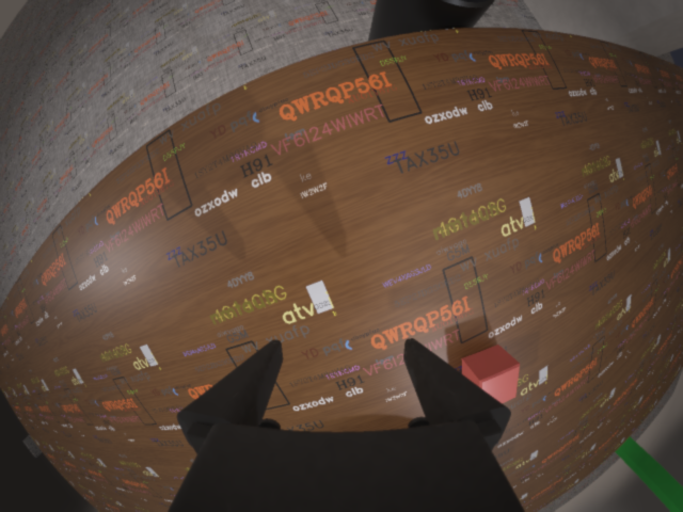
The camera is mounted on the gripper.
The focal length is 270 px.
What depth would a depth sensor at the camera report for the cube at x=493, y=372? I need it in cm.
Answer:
14.1 cm
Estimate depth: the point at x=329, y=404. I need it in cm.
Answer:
17.3 cm
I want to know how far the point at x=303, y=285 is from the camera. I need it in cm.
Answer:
15.7 cm
